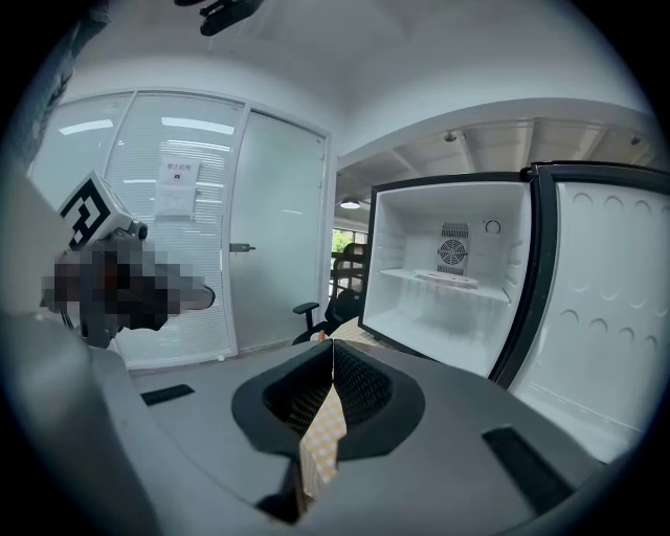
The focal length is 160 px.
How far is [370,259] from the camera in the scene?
0.472 m

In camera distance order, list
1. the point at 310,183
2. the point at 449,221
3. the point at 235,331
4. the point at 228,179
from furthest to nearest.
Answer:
the point at 310,183
the point at 235,331
the point at 228,179
the point at 449,221

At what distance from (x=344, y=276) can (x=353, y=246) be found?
0.941ft

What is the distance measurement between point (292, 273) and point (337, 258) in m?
0.526

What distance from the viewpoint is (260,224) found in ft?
4.397

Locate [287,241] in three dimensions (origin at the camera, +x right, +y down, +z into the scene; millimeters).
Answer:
(-473, -242, 1534)

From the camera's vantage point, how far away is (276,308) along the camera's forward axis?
1.559 meters

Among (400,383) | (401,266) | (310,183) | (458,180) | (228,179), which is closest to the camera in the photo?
(400,383)

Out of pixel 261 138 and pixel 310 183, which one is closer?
pixel 261 138

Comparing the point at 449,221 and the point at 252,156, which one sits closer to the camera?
the point at 449,221

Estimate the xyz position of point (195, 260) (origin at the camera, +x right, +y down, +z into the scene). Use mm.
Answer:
(-1115, -43, 1024)

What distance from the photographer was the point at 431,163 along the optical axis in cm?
303.2

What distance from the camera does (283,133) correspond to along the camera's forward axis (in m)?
1.287

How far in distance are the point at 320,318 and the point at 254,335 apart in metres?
0.787

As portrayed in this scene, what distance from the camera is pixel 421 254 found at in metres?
0.541

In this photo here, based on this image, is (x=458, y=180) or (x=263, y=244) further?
(x=263, y=244)

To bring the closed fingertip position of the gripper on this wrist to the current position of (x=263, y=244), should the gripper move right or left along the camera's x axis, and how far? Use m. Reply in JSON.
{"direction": "left", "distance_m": 0.655}

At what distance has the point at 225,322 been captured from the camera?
1.219m

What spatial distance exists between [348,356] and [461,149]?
4.257m

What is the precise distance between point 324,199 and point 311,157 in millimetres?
493

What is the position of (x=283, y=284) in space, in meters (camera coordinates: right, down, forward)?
(-0.529, 0.193, 1.572)

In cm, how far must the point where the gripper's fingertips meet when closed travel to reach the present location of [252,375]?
5.9

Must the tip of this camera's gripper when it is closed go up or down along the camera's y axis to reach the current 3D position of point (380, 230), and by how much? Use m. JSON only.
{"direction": "up", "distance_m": 0.158}

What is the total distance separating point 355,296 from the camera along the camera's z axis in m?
1.293

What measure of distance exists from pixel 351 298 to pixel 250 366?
1.273 metres

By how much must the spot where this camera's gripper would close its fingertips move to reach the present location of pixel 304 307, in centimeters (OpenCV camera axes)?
(-19.9, 23.0, 93.0)

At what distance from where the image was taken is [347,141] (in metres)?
1.644
